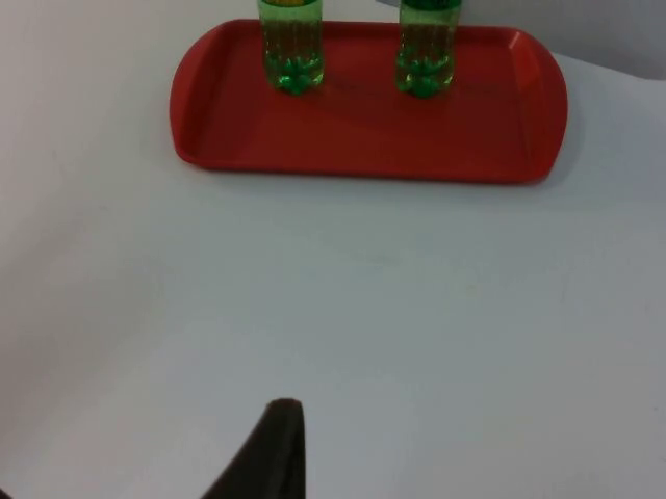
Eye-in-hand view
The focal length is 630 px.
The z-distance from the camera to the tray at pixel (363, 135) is 24 in.
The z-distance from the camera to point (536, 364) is 18 in.
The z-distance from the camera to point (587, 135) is 24 in.
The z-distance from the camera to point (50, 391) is 18 in.
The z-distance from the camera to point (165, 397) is 17 in.
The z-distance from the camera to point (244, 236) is 21 in.
